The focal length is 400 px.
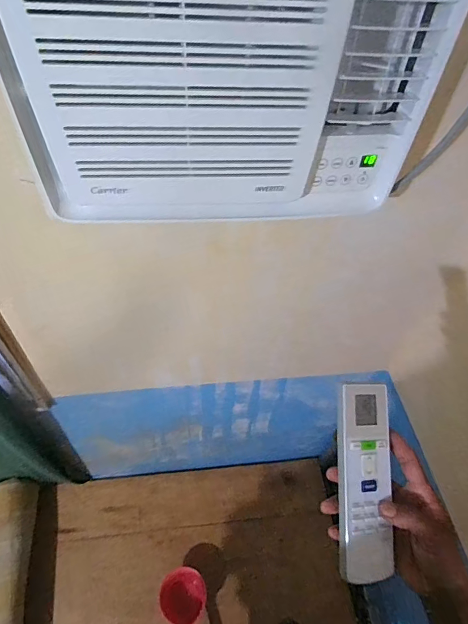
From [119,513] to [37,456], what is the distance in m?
0.477

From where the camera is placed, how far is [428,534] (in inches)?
14.67

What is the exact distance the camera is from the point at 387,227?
852mm

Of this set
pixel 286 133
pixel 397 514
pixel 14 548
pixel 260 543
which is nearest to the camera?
pixel 397 514

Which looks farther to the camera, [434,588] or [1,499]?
[1,499]

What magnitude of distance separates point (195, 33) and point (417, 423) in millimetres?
974

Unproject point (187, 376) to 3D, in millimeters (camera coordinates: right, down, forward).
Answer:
(-127, 177, 1088)

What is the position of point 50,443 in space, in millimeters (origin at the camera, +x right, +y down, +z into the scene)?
(-586, 418, 1259)

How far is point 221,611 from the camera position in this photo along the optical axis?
52.98 inches

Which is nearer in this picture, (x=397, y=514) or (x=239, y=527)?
(x=397, y=514)

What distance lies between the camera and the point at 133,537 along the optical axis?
1.470 m

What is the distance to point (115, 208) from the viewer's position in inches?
19.79

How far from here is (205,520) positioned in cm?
151.3

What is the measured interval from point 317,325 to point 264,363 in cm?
18.7

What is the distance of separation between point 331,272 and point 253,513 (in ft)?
3.388

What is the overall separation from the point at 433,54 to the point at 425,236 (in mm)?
450

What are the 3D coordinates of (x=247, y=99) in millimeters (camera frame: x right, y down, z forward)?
(15, -231, 429)

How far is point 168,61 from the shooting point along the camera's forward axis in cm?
39.6

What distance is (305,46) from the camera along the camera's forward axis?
393 mm

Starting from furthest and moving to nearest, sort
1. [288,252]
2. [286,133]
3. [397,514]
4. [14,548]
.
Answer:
[14,548] > [288,252] > [286,133] > [397,514]

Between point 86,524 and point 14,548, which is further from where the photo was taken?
point 86,524

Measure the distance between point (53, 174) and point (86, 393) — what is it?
73.4 cm

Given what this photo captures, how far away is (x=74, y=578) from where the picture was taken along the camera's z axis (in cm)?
136.6
